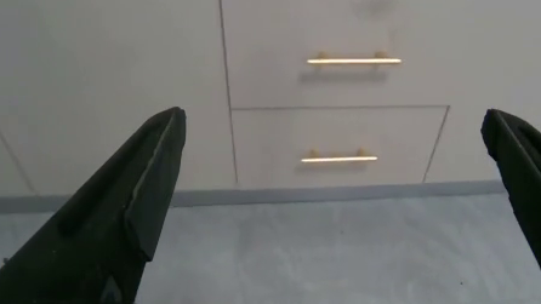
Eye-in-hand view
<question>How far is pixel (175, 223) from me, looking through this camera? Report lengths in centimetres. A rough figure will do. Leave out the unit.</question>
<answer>90</answer>
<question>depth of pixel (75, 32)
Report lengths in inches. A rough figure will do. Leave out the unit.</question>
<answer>23</answer>
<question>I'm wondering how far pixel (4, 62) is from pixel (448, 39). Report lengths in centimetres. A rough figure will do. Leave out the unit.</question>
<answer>68</answer>
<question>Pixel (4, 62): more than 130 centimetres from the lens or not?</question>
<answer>No.</answer>
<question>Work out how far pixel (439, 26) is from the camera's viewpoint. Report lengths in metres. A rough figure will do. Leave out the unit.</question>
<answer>0.58</answer>
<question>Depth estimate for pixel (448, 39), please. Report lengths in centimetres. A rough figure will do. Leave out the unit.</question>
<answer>59</answer>
